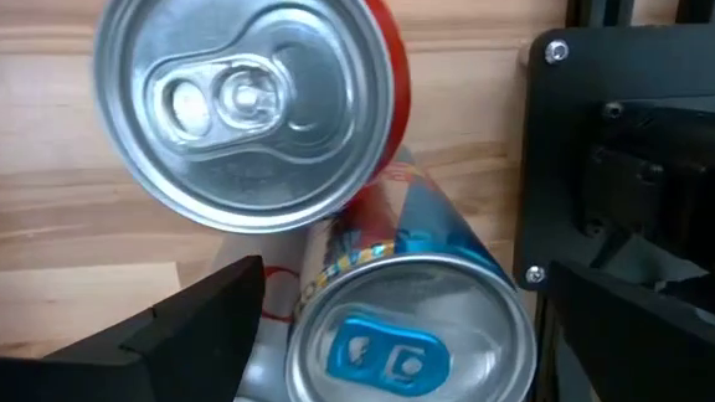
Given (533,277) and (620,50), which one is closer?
(620,50)

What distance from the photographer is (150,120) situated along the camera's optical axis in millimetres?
77

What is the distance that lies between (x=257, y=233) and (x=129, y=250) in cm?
16.8

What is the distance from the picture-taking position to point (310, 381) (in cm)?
8.7

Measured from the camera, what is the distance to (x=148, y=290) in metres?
0.225

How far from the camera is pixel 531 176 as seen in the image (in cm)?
18.6

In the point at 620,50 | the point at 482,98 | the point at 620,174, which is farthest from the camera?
the point at 482,98

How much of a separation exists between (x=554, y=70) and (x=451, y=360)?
0.139 m

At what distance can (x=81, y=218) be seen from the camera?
8.32 inches

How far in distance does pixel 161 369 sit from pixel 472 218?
179mm

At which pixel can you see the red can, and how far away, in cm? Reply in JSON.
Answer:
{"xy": [253, 98], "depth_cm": 7.7}

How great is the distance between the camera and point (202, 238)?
216mm

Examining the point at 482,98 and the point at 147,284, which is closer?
the point at 482,98

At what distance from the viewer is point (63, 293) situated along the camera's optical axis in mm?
225

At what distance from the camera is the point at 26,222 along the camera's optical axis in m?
0.212

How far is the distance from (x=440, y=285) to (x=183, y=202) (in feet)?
0.179

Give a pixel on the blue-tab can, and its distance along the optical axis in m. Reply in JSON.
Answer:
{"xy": [402, 341], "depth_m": 0.082}

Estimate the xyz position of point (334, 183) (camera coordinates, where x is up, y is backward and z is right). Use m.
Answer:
(0.004, -0.081, -0.004)

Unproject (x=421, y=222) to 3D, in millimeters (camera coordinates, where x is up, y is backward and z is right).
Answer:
(-5, -92, 15)
